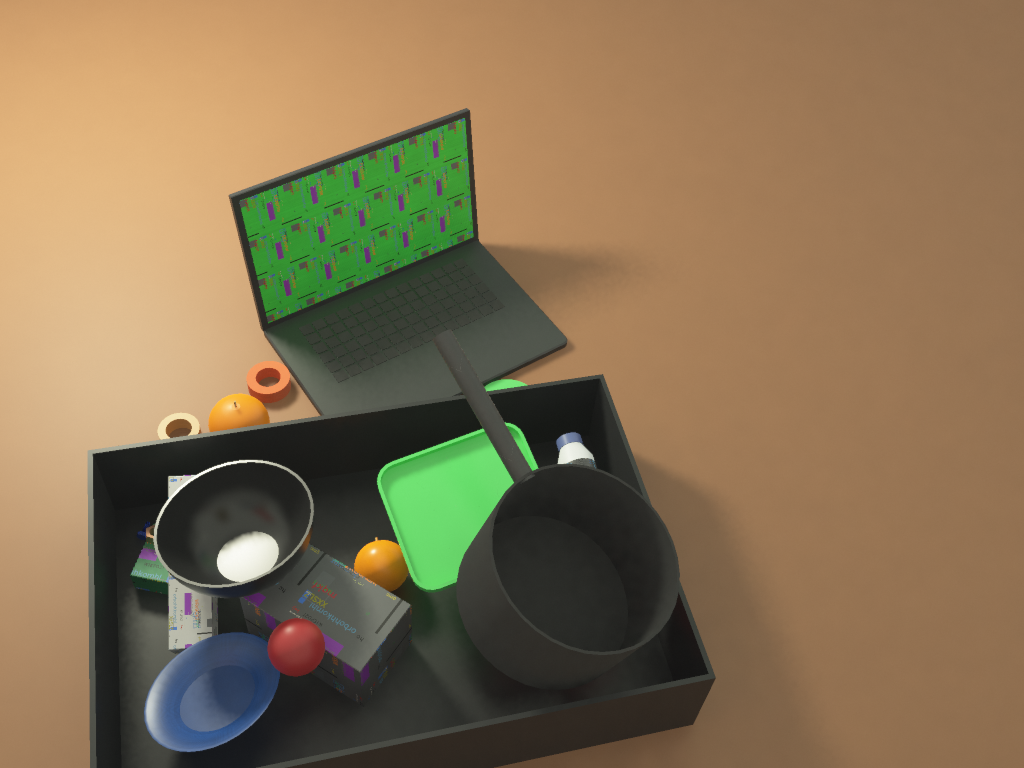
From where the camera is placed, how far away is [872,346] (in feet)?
5.18

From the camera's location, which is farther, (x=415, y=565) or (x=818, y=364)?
(x=818, y=364)

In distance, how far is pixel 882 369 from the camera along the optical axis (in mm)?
1553

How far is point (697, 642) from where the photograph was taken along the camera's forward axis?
1.14m

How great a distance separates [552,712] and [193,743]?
0.35 metres

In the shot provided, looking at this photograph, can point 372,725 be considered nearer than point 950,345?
Yes

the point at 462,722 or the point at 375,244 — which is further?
the point at 375,244

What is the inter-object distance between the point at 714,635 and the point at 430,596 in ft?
1.08

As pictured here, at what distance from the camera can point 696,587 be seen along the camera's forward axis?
1.32m

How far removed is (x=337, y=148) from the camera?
177.2 cm

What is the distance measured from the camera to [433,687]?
121.6 cm

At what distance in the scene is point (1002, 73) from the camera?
202.1 centimetres

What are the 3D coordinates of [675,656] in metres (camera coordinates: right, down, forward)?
(0.178, 0.297, 1.220)

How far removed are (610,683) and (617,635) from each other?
0.283 feet

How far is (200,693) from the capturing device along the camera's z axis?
1145mm

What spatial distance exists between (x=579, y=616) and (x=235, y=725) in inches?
14.26

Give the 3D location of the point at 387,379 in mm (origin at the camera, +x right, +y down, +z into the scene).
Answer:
(-164, -6, 1469)
